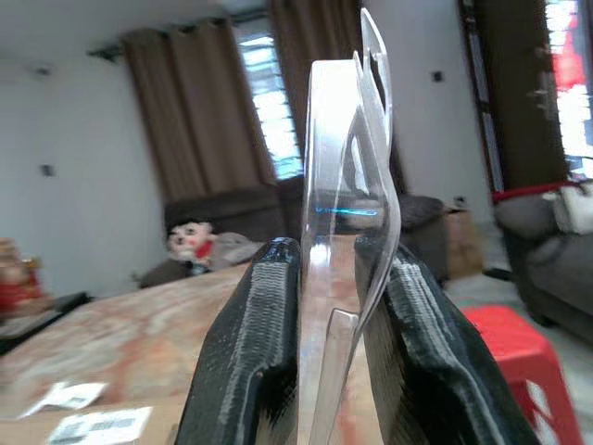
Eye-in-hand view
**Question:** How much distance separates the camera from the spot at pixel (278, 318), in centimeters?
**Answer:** 6.2 cm

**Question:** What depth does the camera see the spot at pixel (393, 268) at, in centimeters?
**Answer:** 7.5 cm

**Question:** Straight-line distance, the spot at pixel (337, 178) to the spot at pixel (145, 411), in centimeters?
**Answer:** 43.1 cm

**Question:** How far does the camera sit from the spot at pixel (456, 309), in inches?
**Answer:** 2.6 in

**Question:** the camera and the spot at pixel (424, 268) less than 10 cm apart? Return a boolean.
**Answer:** true

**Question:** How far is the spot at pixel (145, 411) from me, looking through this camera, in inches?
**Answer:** 16.3 in

